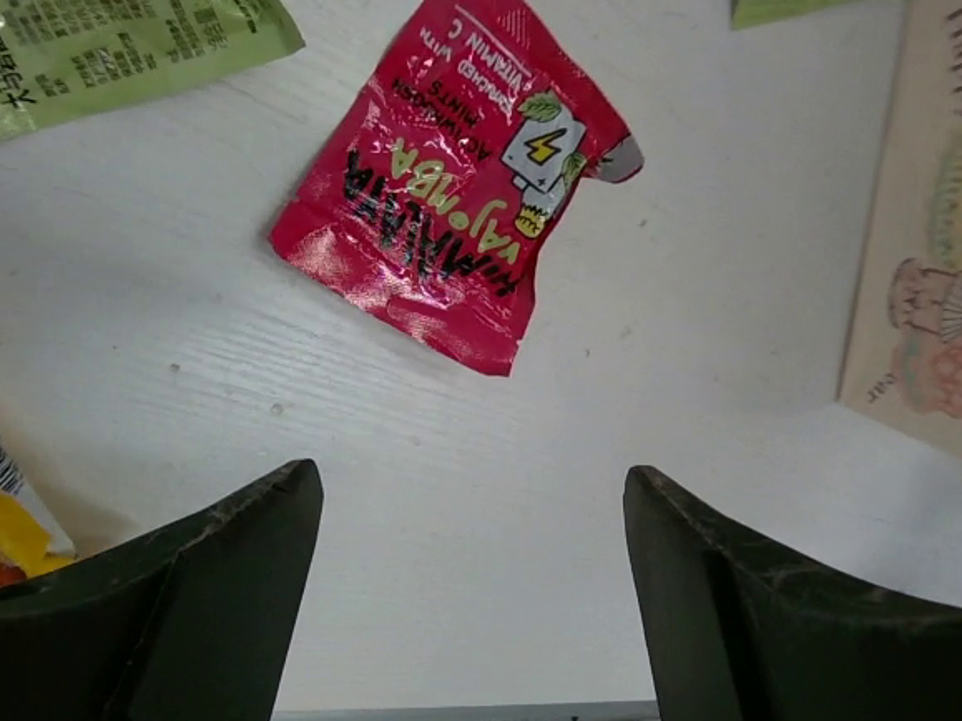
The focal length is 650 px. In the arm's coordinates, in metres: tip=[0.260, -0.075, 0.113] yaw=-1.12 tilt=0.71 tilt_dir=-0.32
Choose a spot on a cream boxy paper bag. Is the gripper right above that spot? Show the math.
Cream boxy paper bag: pixel (942, 348)
Where the gripper would land: (339, 363)
Gap right in the image ≈ 0.267 m
Gap up in the image ≈ -0.019 m, ignoring height (the point only appears above the landing spot because of the viewpoint)
Image right, in the arm's axes = (cos(yaw), sin(yaw)) = (cos(-1.12), sin(-1.12)) = (0.436, -0.900)
Image up, in the arm's axes = (-sin(yaw), cos(yaw)) = (0.900, 0.436)
Move = gap right × image right + gap up × image up = 0.267 × (0.436, -0.900) + (-0.019) × (0.900, 0.436) = (0.099, -0.249) m
New position = tip + move = (0.260, -0.075) + (0.099, -0.249) = (0.359, -0.324) m
Length of the move = √(0.099² + (-0.249)²) = 0.268 m
Lined up (within 0.02 m)? 0.268 ≥ 0.02, so no
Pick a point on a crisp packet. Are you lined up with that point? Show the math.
Crisp packet: pixel (429, 203)
Where the gripper would land: (339, 363)
Gap right in the image ≈ 0.030 m
Gap up in the image ≈ 0.052 m
Image right, in the arm's axes = (cos(yaw), sin(yaw)) = (cos(-1.12), sin(-1.12)) = (0.436, -0.900)
Image up, in the arm's axes = (-sin(yaw), cos(yaw)) = (0.900, 0.436)
Move = gap right × image right + gap up × image up = 0.030 × (0.436, -0.900) + 0.052 × (0.900, 0.436) = (0.060, -0.004) m
New position = tip + move = (0.260, -0.075) + (0.060, -0.004) = (0.320, -0.079) m
Length of the move = √(0.060² + (-0.004)²) = 0.060 m
Lined up (within 0.02 m)? 0.060 ≥ 0.02, so no
